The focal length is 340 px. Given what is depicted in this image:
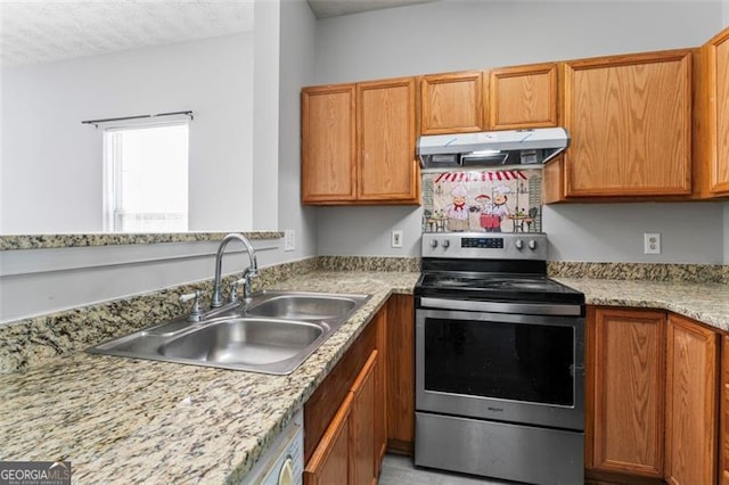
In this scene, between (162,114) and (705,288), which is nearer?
(705,288)

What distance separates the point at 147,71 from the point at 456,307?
10.9 feet

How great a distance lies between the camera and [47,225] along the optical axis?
3.38 metres

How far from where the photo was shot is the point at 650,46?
2074mm

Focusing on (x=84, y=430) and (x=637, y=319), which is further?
(x=637, y=319)

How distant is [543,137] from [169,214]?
3020 millimetres

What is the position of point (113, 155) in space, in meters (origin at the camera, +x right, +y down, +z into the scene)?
(-2.34, -0.81, 3.15)

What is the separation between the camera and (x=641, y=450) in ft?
5.09

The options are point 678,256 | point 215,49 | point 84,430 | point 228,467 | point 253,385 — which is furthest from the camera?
point 215,49

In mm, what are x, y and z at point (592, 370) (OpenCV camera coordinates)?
(1070, 600, 1586)

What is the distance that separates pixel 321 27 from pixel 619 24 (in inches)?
78.1

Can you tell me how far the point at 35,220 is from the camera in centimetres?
338

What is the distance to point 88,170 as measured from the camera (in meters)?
3.17

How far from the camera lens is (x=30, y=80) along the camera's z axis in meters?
3.37

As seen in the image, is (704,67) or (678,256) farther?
(678,256)

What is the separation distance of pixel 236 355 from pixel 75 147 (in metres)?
3.30

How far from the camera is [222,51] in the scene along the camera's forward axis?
2.91 metres

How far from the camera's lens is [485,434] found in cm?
165

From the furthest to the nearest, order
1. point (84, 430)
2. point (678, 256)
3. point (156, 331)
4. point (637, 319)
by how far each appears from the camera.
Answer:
point (678, 256) > point (637, 319) > point (156, 331) > point (84, 430)

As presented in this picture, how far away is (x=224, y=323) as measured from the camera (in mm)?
1219

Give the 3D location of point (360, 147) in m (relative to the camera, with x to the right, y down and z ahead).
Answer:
(-0.03, -0.61, 2.17)

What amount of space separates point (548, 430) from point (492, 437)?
255mm

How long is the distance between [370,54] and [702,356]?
252 centimetres
